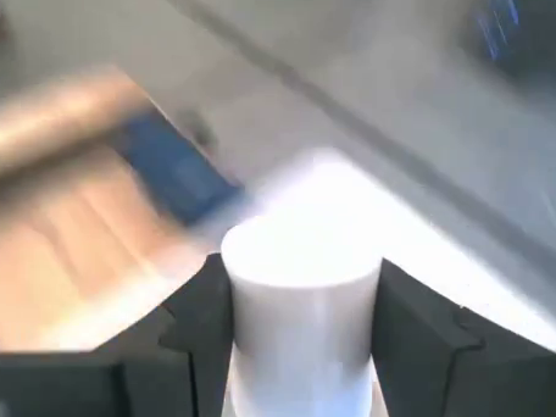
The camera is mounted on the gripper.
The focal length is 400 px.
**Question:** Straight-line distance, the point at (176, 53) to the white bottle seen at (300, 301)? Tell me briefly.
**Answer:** Approximately 231 cm.

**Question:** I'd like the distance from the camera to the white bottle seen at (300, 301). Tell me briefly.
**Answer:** Maybe 8 cm.

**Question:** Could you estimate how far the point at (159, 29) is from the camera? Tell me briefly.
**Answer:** Around 227 cm.

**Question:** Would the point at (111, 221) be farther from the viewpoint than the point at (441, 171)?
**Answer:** nope

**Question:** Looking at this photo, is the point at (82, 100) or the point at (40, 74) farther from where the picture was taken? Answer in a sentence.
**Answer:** The point at (40, 74) lies farther out.

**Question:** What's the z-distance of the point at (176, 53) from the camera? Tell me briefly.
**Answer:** Around 215 cm.

